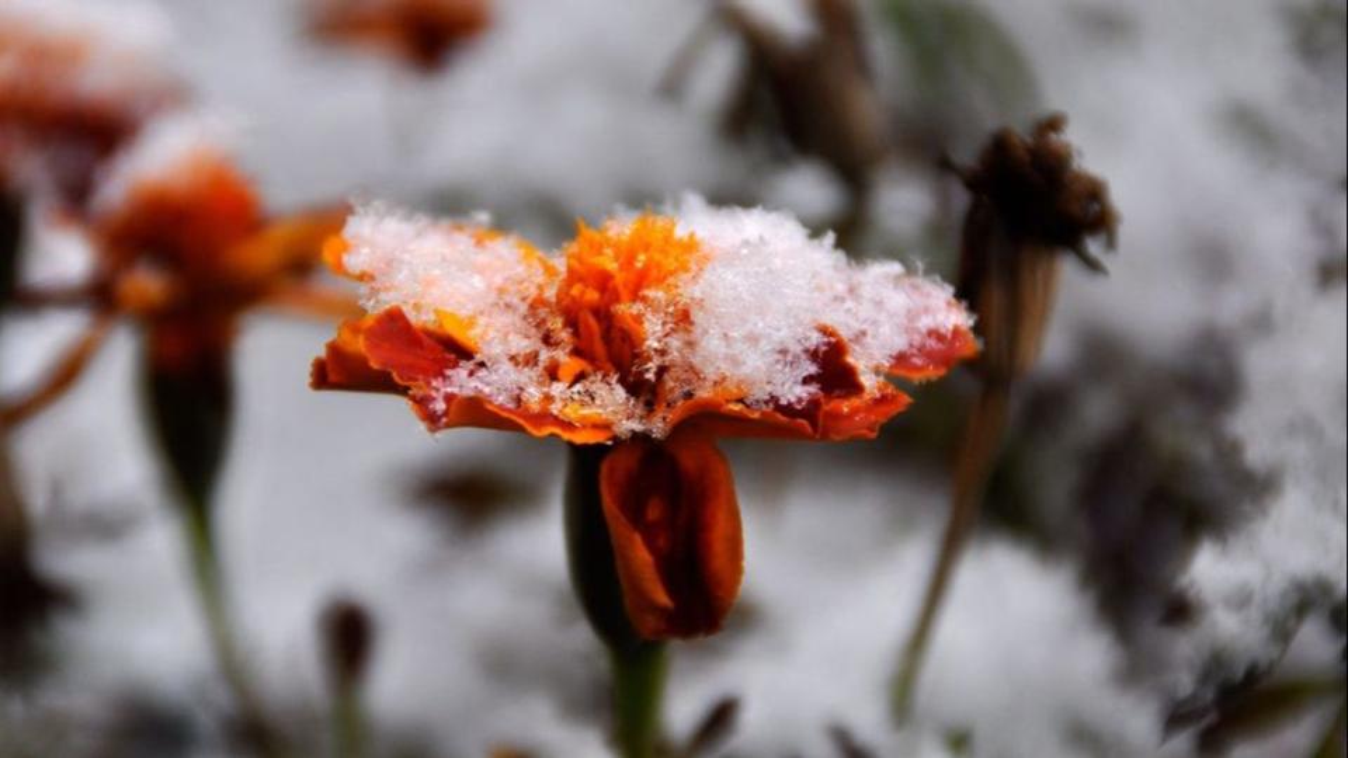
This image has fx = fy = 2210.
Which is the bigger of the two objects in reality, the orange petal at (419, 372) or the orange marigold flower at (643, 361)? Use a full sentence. Comparing the orange petal at (419, 372) and the orange marigold flower at (643, 361), the one that measures more along its longest axis is the orange marigold flower.
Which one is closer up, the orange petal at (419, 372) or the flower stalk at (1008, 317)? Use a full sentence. Of the two, the orange petal at (419, 372) and the flower stalk at (1008, 317), the one nearest the camera is the orange petal.
